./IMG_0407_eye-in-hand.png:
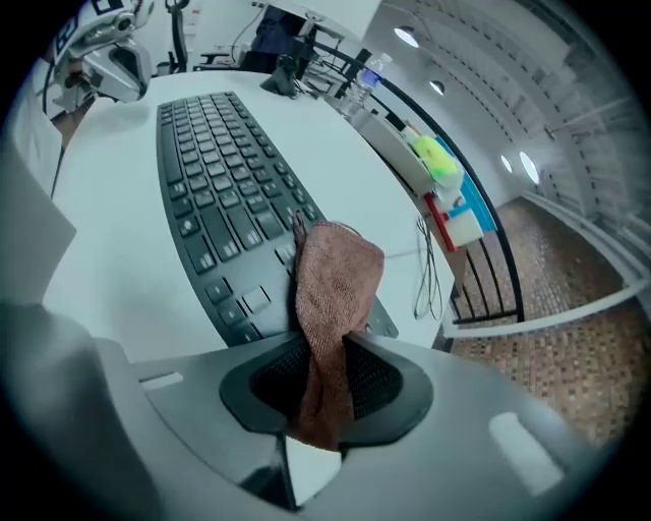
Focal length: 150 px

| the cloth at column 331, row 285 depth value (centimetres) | 10.3 |
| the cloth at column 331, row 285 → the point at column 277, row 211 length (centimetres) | 7.9 |
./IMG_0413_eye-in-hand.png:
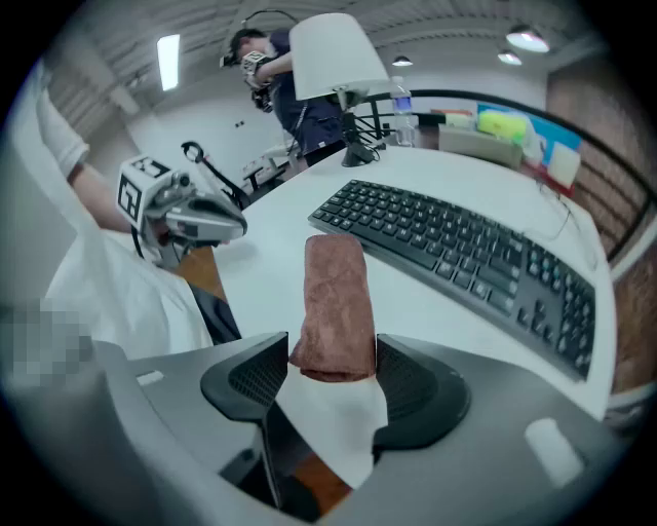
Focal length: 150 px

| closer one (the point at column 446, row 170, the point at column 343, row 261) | point at column 343, row 261 |
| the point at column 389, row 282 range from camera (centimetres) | 15.9 |
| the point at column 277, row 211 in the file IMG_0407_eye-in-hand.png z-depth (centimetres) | 12.7 |
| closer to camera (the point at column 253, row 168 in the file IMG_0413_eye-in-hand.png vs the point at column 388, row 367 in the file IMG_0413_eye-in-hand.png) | point at column 388, row 367 in the file IMG_0413_eye-in-hand.png |
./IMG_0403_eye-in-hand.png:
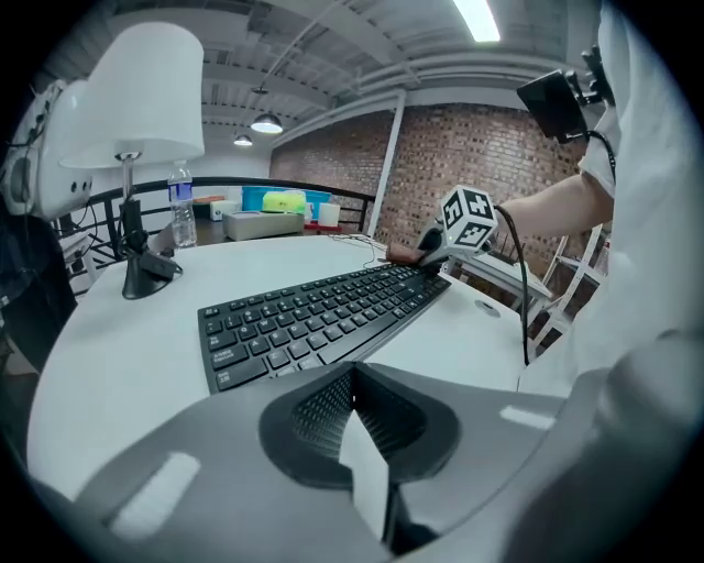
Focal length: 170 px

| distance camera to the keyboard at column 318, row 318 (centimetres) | 17.6 |
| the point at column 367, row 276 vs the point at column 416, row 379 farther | point at column 367, row 276 |
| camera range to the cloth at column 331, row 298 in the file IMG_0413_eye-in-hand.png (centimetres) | 10.6 |
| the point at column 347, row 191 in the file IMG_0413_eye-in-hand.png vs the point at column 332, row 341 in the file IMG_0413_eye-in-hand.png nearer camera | point at column 332, row 341 in the file IMG_0413_eye-in-hand.png |
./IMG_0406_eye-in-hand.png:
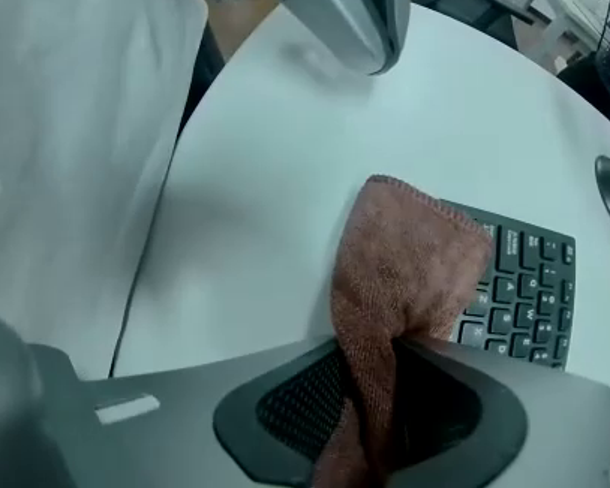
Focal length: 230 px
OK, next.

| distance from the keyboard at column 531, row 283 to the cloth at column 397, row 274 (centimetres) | 9.4 |
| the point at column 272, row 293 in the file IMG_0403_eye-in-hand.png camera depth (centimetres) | 18.9 |
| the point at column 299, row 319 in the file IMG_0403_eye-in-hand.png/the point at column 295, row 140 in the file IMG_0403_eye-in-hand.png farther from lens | point at column 295, row 140 in the file IMG_0403_eye-in-hand.png |
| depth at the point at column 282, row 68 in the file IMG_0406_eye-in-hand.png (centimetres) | 15.2 |
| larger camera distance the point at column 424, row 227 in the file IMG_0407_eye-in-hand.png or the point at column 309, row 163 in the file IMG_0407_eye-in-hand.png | point at column 424, row 227 in the file IMG_0407_eye-in-hand.png |
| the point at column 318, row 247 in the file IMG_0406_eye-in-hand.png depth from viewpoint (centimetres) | 13.1 |
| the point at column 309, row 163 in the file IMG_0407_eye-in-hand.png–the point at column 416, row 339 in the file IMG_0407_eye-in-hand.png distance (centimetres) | 29.6 |
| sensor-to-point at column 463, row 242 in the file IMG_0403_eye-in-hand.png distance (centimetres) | 24.5 |
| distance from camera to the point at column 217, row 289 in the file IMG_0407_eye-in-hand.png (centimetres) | 9.0 |
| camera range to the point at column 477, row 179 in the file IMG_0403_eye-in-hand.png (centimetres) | 131.6 |
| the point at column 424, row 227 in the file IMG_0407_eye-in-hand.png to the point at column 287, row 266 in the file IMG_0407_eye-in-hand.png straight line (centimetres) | 32.7 |
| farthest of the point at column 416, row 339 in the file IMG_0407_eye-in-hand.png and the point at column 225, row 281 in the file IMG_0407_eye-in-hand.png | point at column 416, row 339 in the file IMG_0407_eye-in-hand.png |
